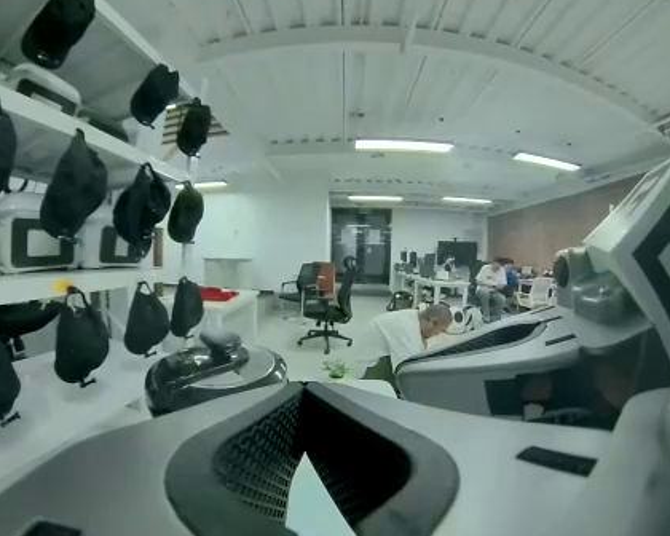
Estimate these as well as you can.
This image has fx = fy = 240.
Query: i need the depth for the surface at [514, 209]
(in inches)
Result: about 184.8 in
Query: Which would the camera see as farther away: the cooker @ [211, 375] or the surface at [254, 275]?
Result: the surface at [254, 275]
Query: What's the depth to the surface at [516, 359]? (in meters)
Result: about 0.089 m
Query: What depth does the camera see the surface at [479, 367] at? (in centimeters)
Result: about 9.8 cm
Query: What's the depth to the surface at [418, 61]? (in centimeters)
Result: about 174.6 cm
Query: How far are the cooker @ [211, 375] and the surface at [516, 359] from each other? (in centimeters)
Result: about 38.3 cm
